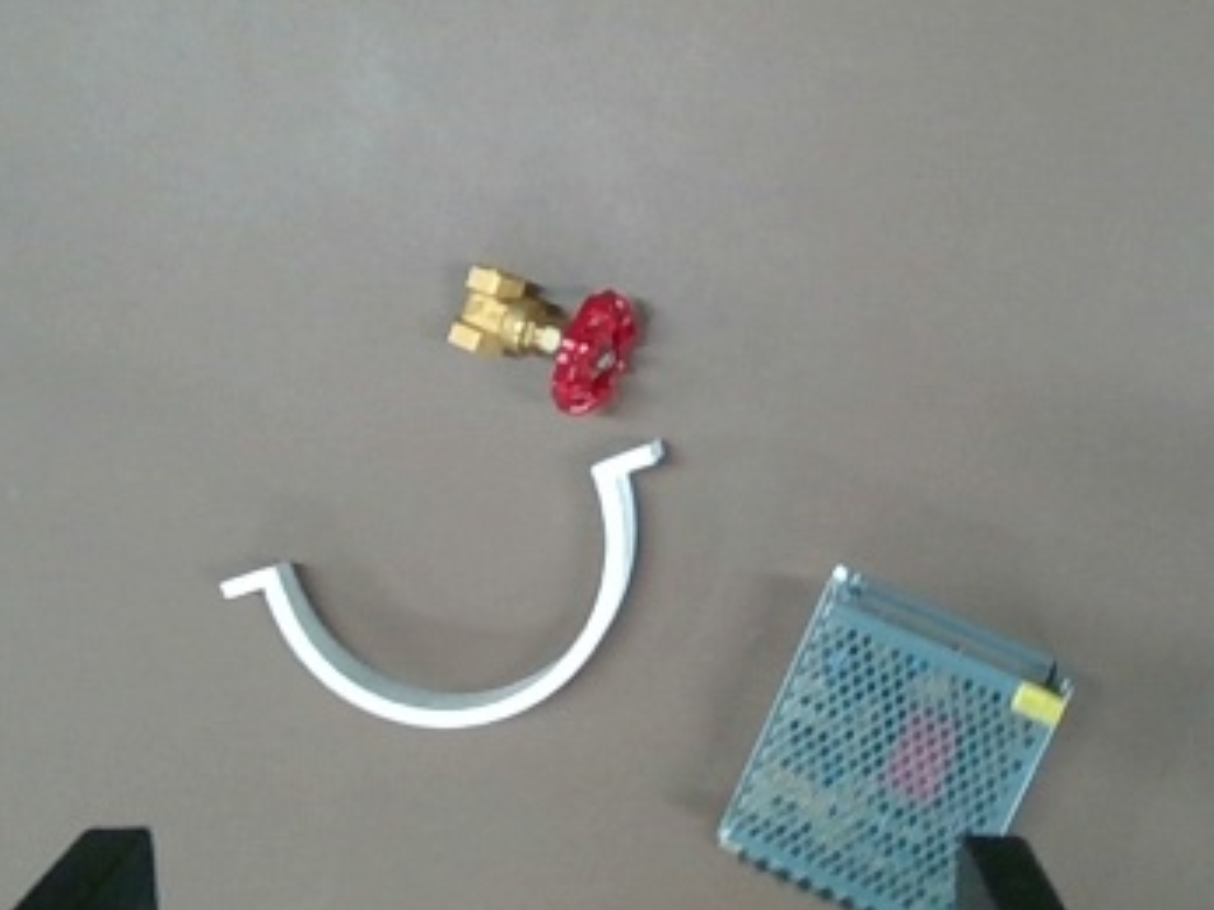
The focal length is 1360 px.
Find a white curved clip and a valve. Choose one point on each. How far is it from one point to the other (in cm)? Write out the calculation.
White curved clip: pixel (446, 712), depth ≈ 57.6 cm
Valve: pixel (509, 320), depth ≈ 55.2 cm
Offset in the image plane ≈ 16.8 cm
Depth offset = 57.6 − 55.2 = 2.4 cm
Total distance = √(offset in the image plane² + depth offset²) = √(16.8² + 2.4²) = 17.0 cm
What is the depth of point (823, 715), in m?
0.535
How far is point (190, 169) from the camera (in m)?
0.592
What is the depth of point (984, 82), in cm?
54.0
